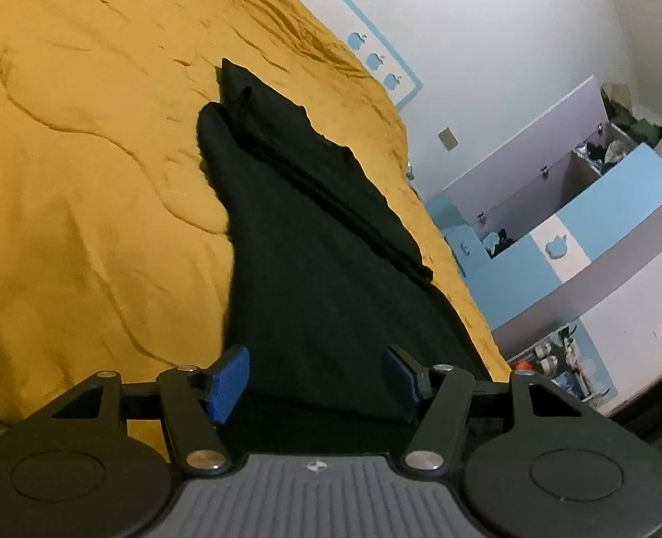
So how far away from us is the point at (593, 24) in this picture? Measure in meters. 1.756 meters
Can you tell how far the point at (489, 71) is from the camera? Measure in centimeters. 205.7 centimeters
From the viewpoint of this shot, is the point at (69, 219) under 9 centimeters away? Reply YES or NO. NO
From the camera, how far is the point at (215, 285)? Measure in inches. 8.9 inches
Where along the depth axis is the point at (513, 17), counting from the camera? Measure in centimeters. 177.7 centimeters
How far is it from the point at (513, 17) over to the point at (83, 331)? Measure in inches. 104.5 inches
